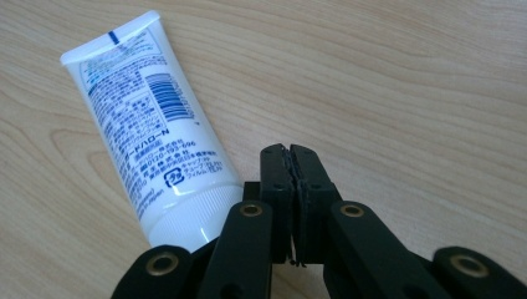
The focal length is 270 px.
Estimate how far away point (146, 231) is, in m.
0.12
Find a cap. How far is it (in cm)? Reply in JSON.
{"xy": [189, 227], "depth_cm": 9.0}
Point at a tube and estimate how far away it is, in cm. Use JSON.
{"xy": [180, 180], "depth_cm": 11.5}
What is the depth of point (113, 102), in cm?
13.2
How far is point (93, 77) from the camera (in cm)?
14.2
